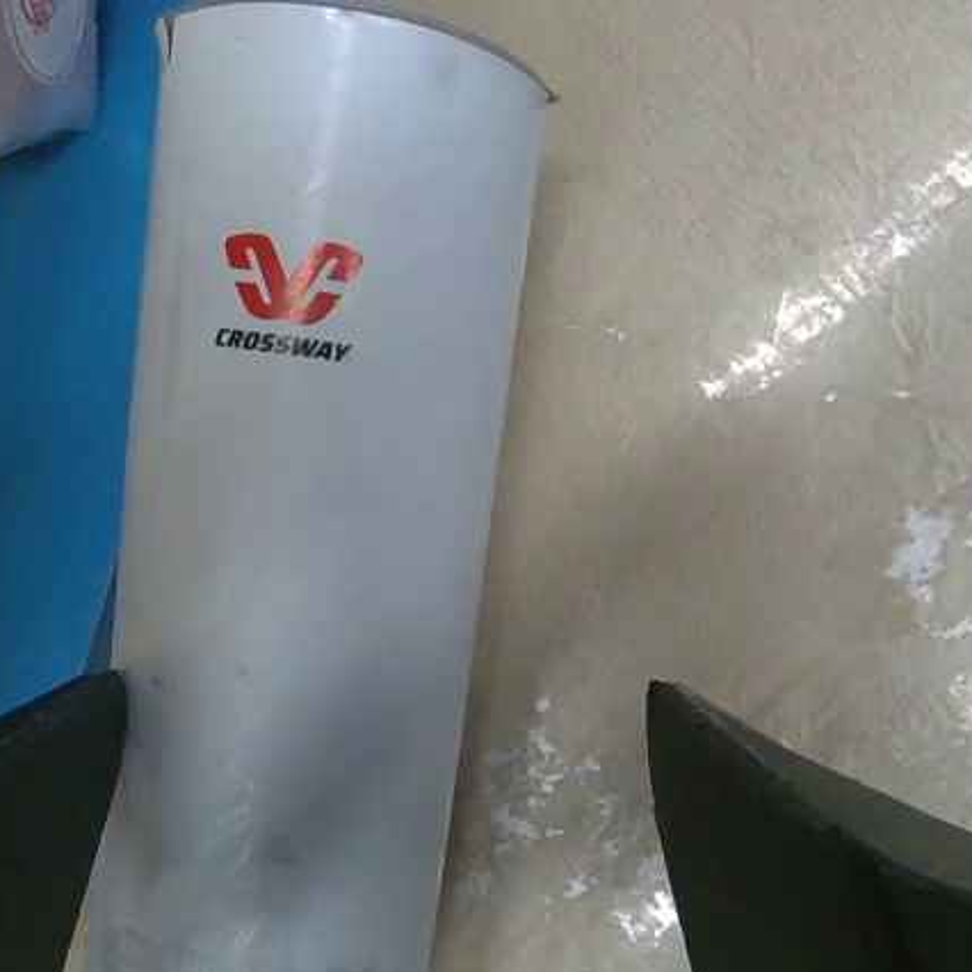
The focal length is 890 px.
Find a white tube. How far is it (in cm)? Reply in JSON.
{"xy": [350, 158], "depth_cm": 12.2}
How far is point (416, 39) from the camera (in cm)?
12.2
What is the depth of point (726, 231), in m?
0.167
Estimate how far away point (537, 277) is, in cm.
18.0
